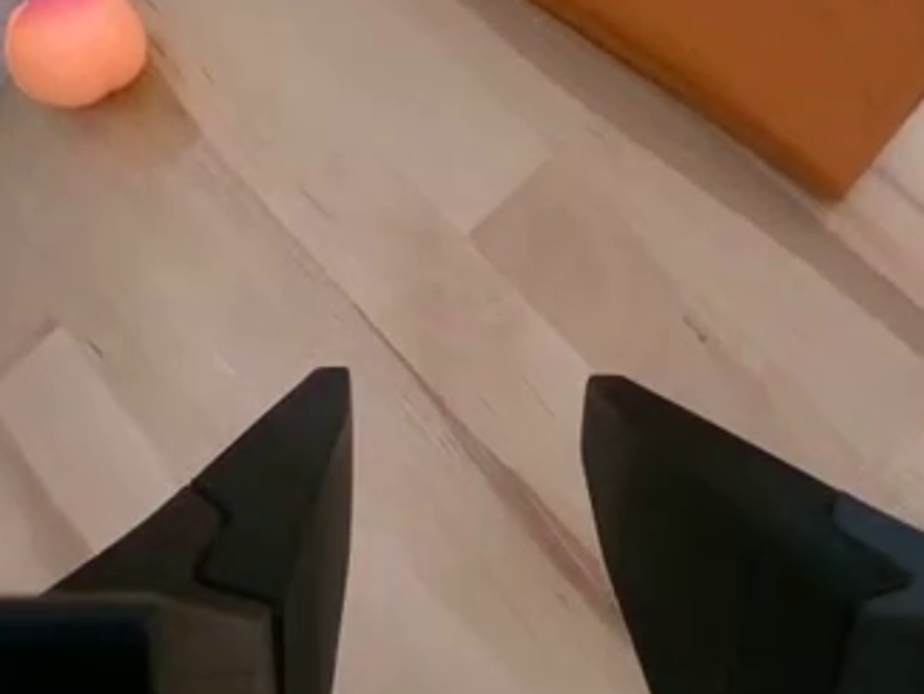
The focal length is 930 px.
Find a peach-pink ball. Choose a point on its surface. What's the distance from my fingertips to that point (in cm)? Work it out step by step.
Where the fingertips would meet: at (460, 414), depth ~ 10.9 cm
Peach-pink ball: at (78, 46), depth ~ 34.9 cm
Ahead = object depth - fingertip depth = 34.9 - 10.9 = 24.0 cm
Right of the fingertips ~ -12.1 cm
Down from the fingertips ~ -9.8 cm
Distance = sqrt(ahead**2 + right**2 + down**2) = sqrt(24.0**2 + (-12.1)**2 + (-9.8)**2) = 28.6 cm
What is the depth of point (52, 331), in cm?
36.8
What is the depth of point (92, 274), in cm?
37.1
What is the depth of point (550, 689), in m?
0.305
